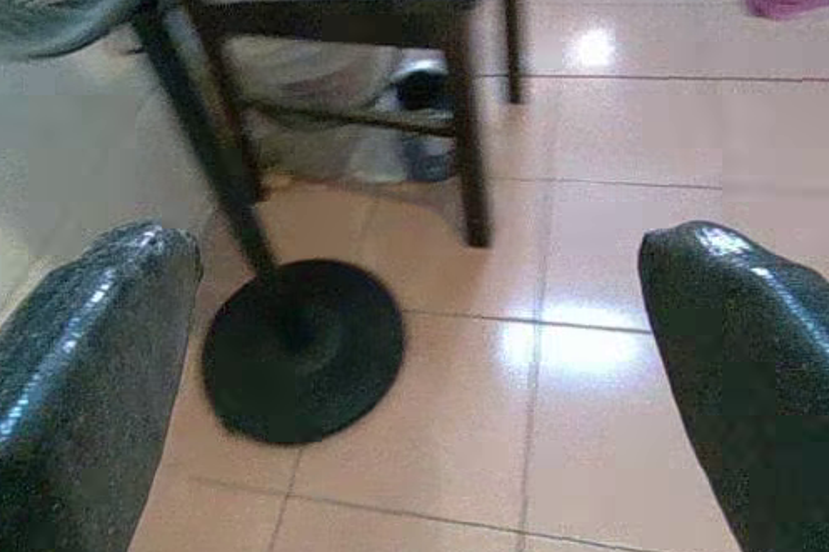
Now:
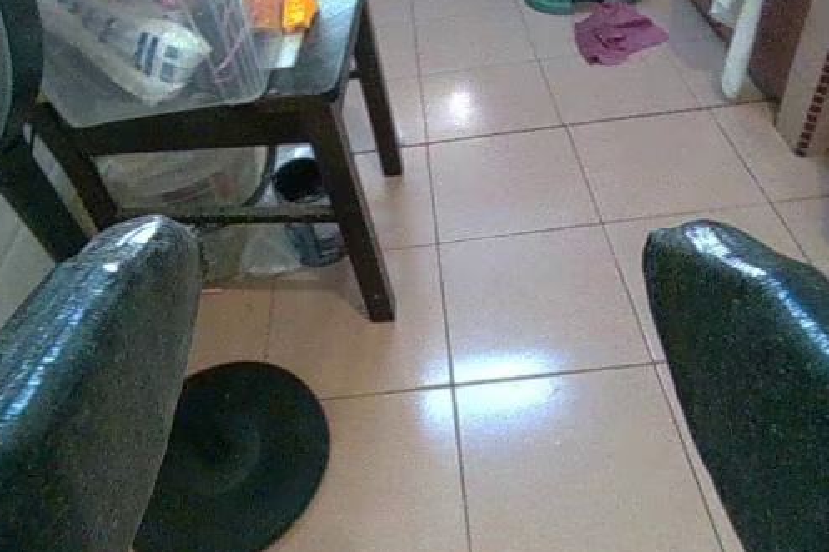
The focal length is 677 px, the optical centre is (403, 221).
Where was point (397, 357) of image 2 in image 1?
[487, 285]
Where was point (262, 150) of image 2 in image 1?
[387, 55]
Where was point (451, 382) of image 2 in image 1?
[537, 320]
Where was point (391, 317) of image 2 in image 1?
[487, 245]
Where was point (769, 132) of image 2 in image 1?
out of view
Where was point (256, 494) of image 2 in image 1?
[328, 385]
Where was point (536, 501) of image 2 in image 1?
[601, 452]
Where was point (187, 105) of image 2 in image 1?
out of view
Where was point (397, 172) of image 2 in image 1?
[521, 101]
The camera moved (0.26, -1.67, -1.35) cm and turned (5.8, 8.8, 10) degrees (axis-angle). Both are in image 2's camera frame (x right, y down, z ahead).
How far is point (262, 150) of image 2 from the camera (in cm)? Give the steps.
Same point in image 1: (387, 55)
Lens distortion: small
With the camera's turn undone = (387, 55) rotated by (-5.8, -8.8, -10) degrees = (261, 138)
Parallax in y = 138 − 150 = -12 px
Pixels from centre = 138 − 221 = -83 px
Depth = (focal length × move down − pixels from centre × move ahead) / parallax = (677 × (-1.67) − (-83) × (-1.35)) / (-12) = (-1130.59 − 112.05) / (-12) = -1242.64 / (-12) = 103.6 cm
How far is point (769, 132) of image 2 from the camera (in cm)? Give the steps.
Same point in image 1: out of view, so can't triangulate
Depth by eye ≈ 111.9 cm
